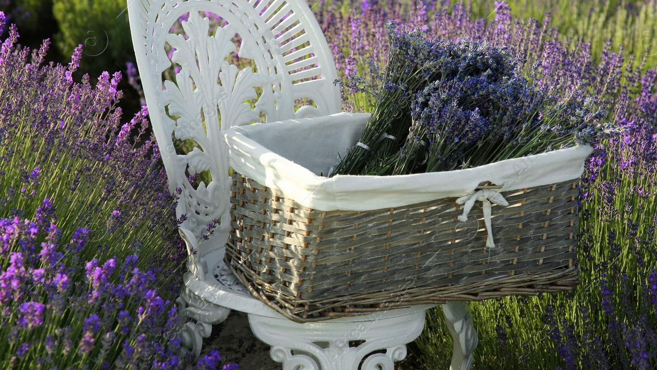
Identify whichever of the wicker basket and the ornate chair backrest lies farther from the camera. -> the ornate chair backrest
Can you tell how far the point at (466, 282) is from the camera? -> 1.22 m
I'm wondering how far the lavender bouquet located at (463, 111) is from the ornate chair backrest located at (215, 56). -> 0.38 m
What is the depth value of the fabric bow tie? -> 1.17 m
Along the viewing direction, how far away is the lavender bouquet located at (463, 111)? -> 1.29 m
